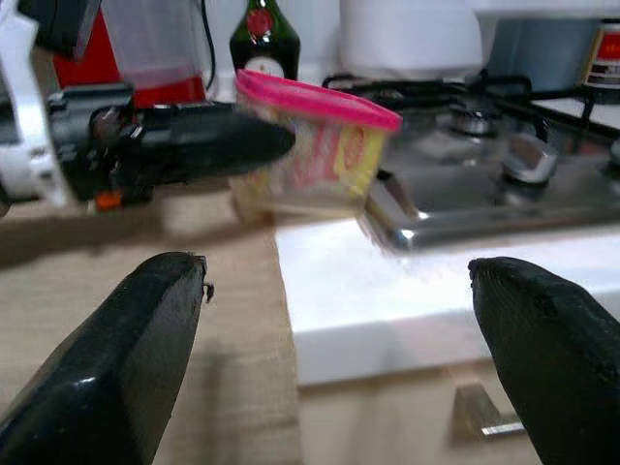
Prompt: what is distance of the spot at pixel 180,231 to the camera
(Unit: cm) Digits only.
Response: 23.7

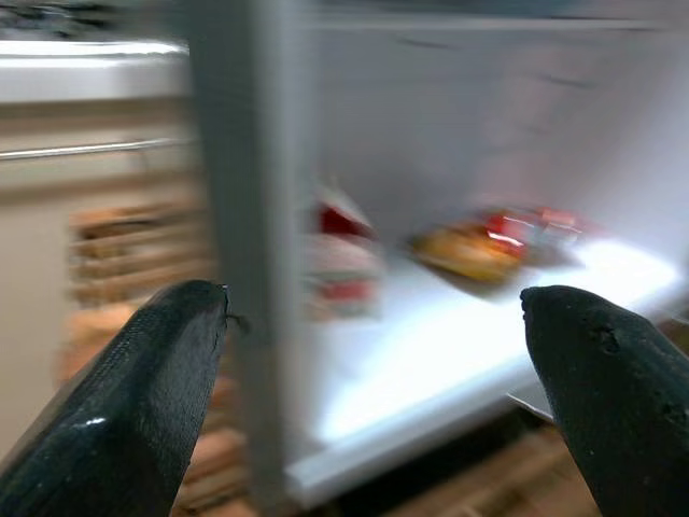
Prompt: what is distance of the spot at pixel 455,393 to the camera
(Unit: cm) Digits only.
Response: 27.3

